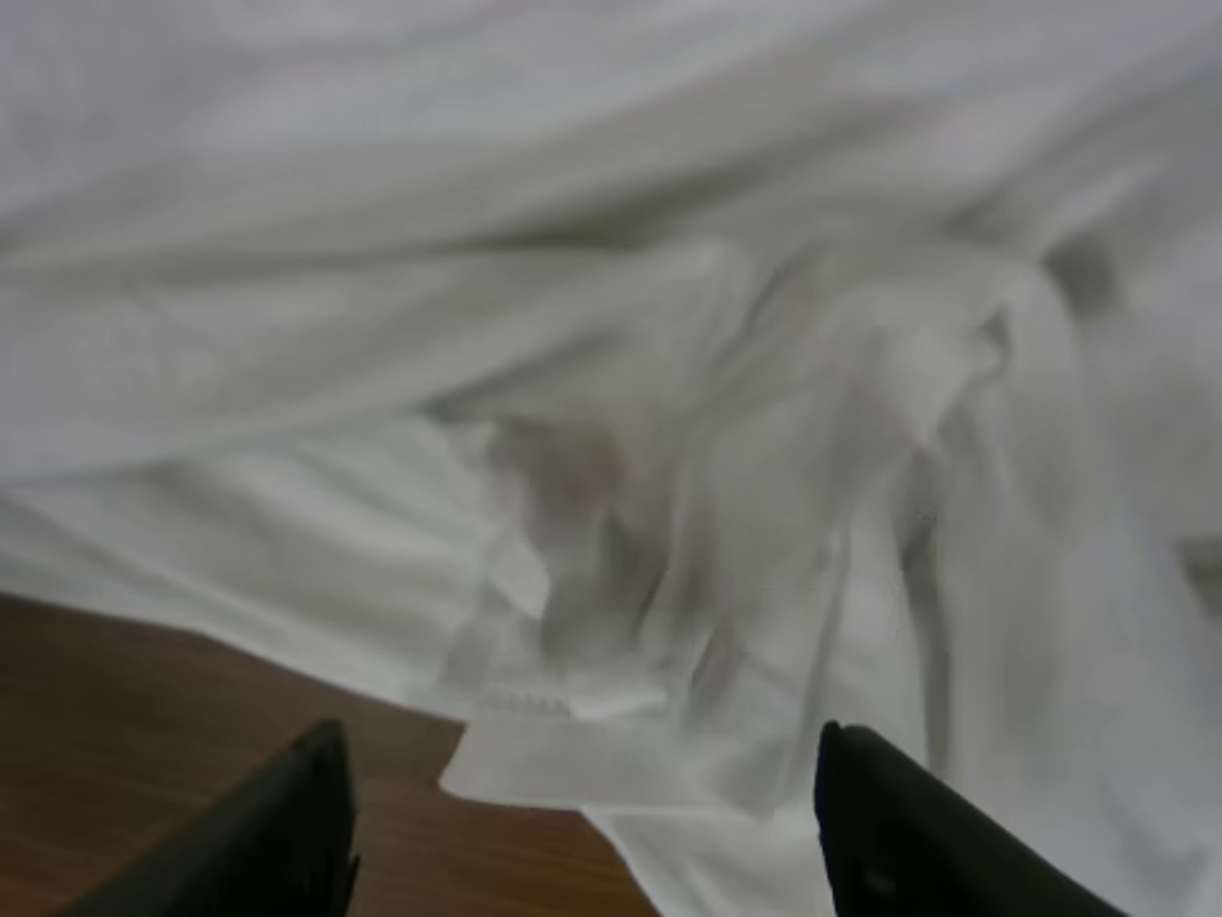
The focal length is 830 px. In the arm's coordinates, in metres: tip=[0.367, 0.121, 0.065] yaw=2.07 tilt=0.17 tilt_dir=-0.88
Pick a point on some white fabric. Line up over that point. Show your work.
White fabric: pixel (653, 370)
Spot straight below the gripper: (670, 459)
Gap right in the picture ≈ -0.003 m
Gap up in the picture ≈ 0.019 m
Picture right, in the arm's axes = (cos(yaw), sin(yaw)) = (cos(2.07), sin(2.07)) = (-0.479, 0.878)
Picture up, in the arm's axes = (-sin(yaw), cos(yaw)) = (-0.878, -0.479)
Move = gap right × picture right + gap up × picture up = -0.003 × (-0.479, 0.878) + 0.019 × (-0.878, -0.479) = (-0.015, -0.012) m
New position = tip + move = (0.367, 0.121) + (-0.015, -0.012) = (0.352, 0.109) m
Distance to move = √((-0.015)² + (-0.012)²) = 0.019 m
Lined up before moving (within 0.02 m)? 0.019 < 0.02, so yes
